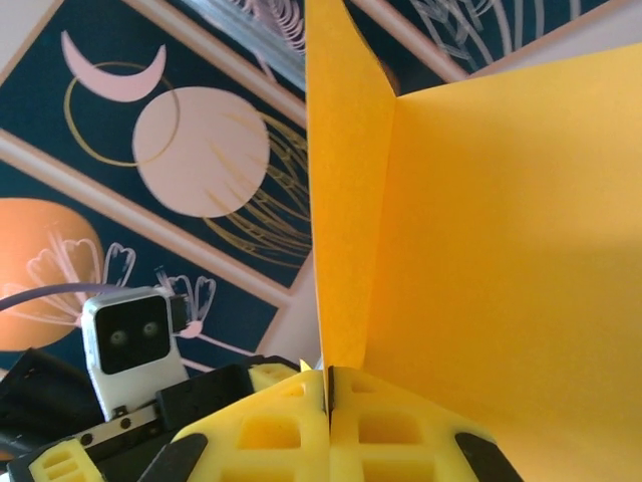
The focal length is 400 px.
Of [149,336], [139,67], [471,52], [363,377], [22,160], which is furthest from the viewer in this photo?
[139,67]

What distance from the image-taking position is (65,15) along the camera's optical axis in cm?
68.4

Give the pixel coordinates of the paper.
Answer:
(482,251)

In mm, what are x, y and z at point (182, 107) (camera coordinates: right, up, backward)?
(-264, 262, -752)

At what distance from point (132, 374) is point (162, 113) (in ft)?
2.07

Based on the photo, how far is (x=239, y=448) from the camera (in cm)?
6.3

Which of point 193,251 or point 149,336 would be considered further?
point 193,251

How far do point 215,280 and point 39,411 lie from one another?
523 mm

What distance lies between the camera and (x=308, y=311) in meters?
0.83

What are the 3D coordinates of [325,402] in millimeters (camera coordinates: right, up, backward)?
(1, -29, -73)

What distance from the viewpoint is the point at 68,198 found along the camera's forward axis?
0.69 m

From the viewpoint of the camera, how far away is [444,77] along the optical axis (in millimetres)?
638

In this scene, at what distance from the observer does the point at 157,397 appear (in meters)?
0.24

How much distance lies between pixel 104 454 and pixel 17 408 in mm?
80

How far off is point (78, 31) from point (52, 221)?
33.7 cm

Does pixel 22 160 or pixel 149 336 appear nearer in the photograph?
pixel 149 336

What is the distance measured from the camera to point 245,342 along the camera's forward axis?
0.79 meters

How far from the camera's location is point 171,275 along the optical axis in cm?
74.8
